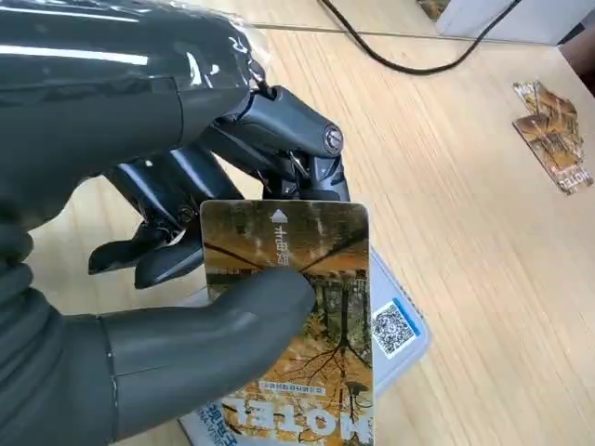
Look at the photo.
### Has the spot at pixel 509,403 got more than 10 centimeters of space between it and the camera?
Yes

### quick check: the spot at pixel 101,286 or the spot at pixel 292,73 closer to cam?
The spot at pixel 101,286

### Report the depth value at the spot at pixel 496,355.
24.5 centimeters

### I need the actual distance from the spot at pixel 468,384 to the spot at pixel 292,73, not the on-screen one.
23.5 centimeters

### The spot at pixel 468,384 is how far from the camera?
22.7 centimeters

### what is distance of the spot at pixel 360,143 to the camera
28.3 centimeters

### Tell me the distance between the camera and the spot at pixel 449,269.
26.2 centimeters

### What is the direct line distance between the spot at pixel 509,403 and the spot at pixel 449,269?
8.7 centimeters

